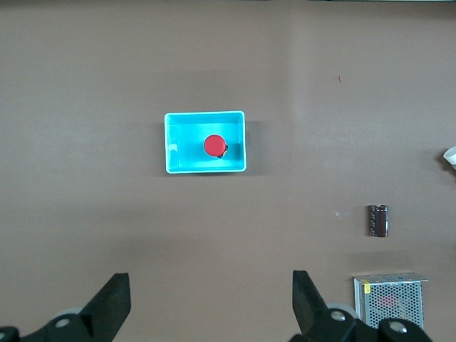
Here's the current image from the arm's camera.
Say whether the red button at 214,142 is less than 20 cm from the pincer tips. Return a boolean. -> False
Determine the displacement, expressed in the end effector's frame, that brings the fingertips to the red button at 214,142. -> 1.7 cm to the left; 8.8 cm up; 33.0 cm forward
